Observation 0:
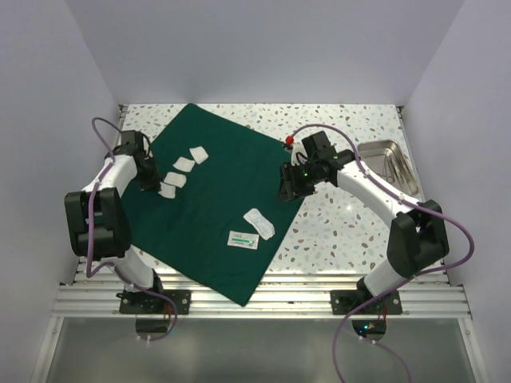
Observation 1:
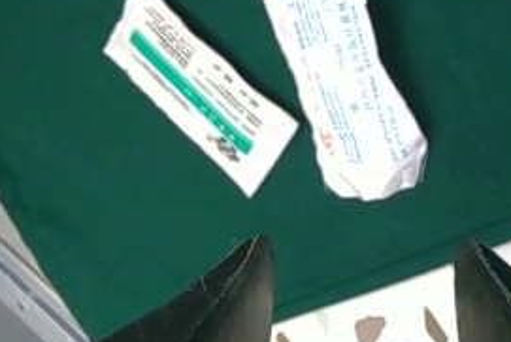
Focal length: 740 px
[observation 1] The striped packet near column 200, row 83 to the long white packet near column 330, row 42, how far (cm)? 8cm
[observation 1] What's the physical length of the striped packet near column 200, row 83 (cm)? 9cm
